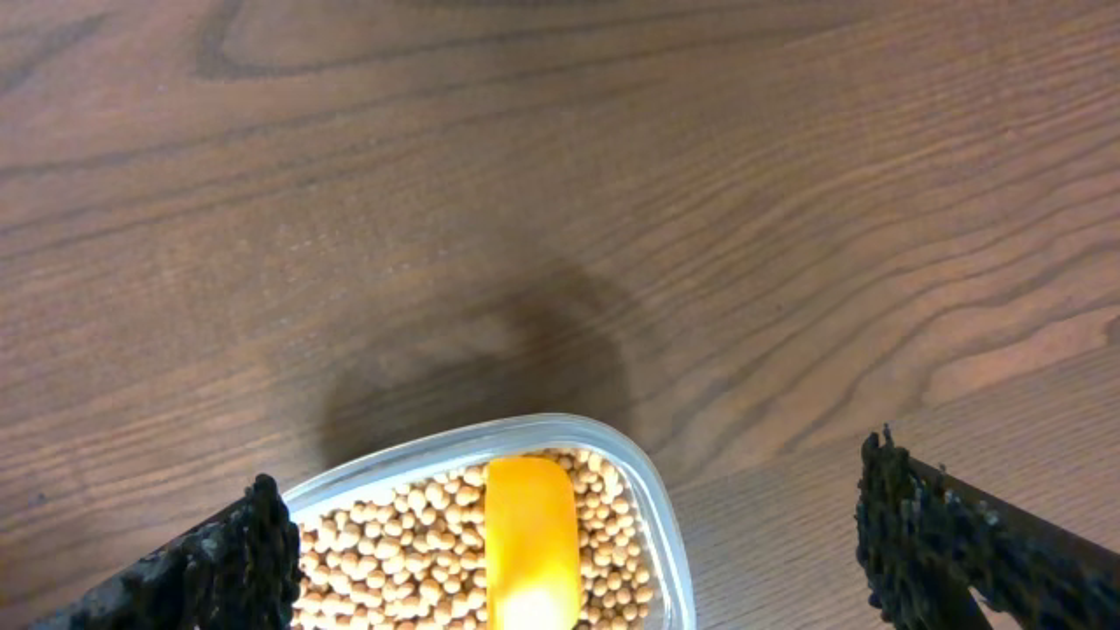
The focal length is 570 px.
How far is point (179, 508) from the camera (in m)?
0.261
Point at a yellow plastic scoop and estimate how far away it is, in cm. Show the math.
Pixel: (534, 583)
Edges: (485, 543), (576, 543)
Span in the image = 576 - 485 = 91 px
Physical span: about 3.1 cm
Distance = focal length * physical span / span in the image = 570 * 3.1 / 91 = 19.4 cm
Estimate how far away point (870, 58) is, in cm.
28.8
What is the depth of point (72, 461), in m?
0.256
